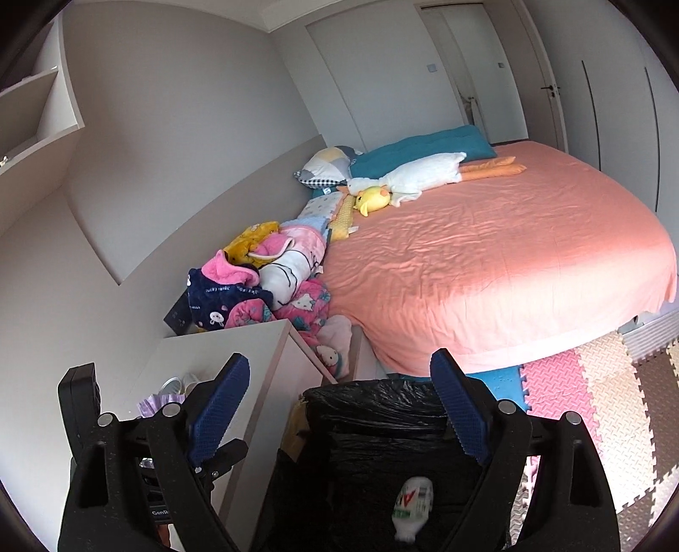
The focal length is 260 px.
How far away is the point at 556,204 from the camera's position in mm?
807

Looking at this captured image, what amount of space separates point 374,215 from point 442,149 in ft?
2.331

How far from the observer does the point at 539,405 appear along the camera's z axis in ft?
2.225

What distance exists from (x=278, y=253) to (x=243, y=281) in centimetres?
25.7

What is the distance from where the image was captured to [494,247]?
31.96 inches

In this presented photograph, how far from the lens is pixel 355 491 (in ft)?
1.295

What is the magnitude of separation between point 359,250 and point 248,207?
23.20 inches

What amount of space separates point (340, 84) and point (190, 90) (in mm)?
1873

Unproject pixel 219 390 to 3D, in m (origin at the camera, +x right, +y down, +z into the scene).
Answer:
(-0.048, 0.045, 0.089)

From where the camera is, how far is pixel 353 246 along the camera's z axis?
1204 mm

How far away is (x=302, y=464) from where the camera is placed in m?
0.375

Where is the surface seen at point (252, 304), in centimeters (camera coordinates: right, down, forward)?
(-22.9, 7.5, 65.5)

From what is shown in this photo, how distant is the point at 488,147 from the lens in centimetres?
142.9

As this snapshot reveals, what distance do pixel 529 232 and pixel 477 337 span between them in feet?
1.456

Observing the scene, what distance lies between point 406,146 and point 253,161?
1.070 m

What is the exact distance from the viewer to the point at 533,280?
25.53 inches

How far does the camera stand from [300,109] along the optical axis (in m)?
2.220

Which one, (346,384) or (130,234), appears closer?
(346,384)

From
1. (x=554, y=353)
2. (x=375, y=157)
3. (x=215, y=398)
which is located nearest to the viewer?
(x=215, y=398)

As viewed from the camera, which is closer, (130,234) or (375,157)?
(130,234)

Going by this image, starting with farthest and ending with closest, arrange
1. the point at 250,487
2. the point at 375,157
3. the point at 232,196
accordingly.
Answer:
the point at 375,157, the point at 232,196, the point at 250,487

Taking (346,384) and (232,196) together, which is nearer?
(346,384)

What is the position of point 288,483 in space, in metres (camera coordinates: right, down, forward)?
(-0.085, 0.343, 0.326)
